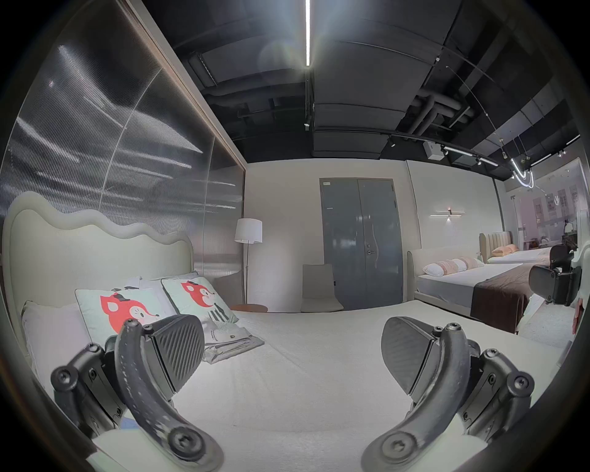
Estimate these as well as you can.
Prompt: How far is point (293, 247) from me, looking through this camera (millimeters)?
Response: 2865 millimeters

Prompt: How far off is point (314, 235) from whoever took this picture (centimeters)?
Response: 287.9 centimeters

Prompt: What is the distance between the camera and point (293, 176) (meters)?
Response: 3.046 meters

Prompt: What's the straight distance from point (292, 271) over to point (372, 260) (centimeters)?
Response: 137.4 centimeters

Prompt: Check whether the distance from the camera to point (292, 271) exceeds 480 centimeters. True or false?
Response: False

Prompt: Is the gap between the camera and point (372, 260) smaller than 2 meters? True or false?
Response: False

